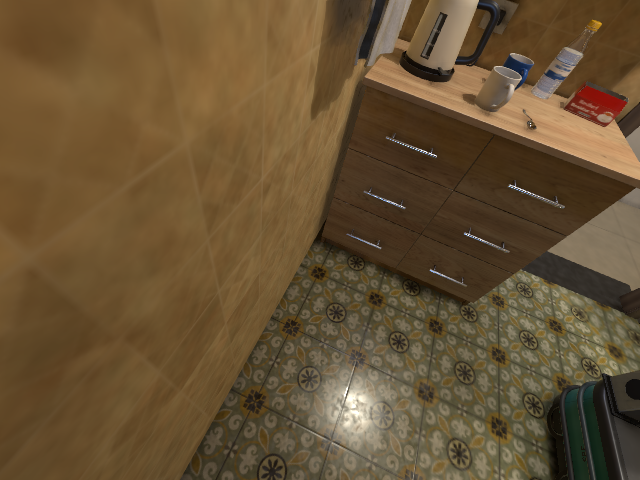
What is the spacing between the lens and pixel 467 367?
1.238 metres

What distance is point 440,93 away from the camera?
0.857m

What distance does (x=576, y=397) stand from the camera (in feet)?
3.562

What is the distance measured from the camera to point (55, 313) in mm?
214

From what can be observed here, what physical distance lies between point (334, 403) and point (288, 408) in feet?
0.561

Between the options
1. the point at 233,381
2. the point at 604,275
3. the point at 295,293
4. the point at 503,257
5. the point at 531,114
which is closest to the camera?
the point at 531,114

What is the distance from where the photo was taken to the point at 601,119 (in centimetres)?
92.0

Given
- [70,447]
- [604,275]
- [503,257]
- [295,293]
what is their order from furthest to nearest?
[604,275] → [295,293] → [503,257] → [70,447]

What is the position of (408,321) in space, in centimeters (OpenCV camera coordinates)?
(40.9, 37.6, 132.0)

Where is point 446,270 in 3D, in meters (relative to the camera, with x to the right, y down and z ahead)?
(0.564, 0.136, 1.274)

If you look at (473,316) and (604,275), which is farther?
(604,275)

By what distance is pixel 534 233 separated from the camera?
98.7 cm

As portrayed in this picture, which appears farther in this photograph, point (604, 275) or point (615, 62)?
point (604, 275)

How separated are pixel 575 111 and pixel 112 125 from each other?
1.284 metres

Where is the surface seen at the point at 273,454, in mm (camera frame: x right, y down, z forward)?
(-153, 706, 941)

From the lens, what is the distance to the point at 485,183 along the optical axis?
0.929 meters

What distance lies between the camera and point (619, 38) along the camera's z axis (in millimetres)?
888

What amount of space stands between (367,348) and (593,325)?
49.85 inches

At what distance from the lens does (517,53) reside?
100.3 cm

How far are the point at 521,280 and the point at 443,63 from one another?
129.5 cm

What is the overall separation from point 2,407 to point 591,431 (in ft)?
4.894

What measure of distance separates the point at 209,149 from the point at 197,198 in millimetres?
57

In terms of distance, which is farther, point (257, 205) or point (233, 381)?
point (233, 381)
